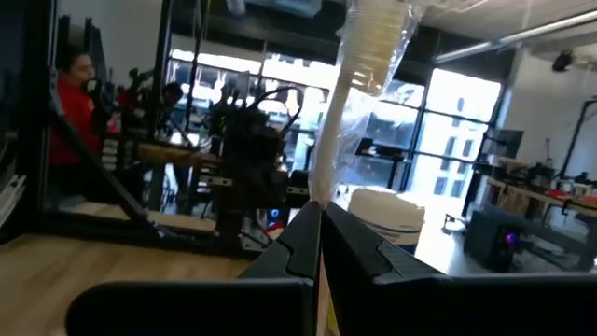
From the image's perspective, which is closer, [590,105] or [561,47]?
[590,105]

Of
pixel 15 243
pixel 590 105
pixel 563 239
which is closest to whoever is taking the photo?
pixel 15 243

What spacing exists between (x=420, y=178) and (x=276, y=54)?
109.74 inches

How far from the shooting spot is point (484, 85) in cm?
450.1

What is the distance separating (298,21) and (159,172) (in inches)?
126.66

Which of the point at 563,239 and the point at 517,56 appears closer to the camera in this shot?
the point at 563,239

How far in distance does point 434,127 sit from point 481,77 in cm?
103.2

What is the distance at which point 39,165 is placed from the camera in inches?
20.87

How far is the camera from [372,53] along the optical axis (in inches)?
4.64

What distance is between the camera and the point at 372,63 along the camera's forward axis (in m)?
0.118

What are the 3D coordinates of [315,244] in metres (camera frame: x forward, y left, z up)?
(0.072, -0.004, -0.019)

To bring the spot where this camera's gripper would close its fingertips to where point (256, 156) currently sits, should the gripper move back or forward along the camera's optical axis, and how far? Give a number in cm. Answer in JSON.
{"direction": "forward", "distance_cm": 34.3}

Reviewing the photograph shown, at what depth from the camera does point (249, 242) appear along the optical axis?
625mm

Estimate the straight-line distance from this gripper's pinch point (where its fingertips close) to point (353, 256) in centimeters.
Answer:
3.8

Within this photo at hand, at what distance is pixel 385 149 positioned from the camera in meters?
4.493

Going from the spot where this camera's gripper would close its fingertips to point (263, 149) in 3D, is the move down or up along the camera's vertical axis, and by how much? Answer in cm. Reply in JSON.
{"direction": "up", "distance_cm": 4.1}

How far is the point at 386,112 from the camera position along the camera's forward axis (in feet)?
14.721

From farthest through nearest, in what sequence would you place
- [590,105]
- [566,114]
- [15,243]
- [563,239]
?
[566,114] > [590,105] > [563,239] > [15,243]

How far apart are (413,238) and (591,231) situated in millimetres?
3048

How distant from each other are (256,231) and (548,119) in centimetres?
537.6

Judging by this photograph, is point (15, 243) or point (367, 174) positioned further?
point (367, 174)

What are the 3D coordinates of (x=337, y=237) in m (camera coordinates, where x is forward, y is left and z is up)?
(0.084, -0.011, -0.020)

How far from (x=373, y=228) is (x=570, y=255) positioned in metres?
3.208

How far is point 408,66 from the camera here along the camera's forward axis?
14.479ft

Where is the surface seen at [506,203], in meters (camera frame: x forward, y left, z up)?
(3.264, -2.269, -0.413)

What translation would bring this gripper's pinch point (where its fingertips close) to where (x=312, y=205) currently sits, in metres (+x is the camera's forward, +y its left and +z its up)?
(-0.008, 0.005, 0.005)

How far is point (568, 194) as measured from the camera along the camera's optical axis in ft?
9.250
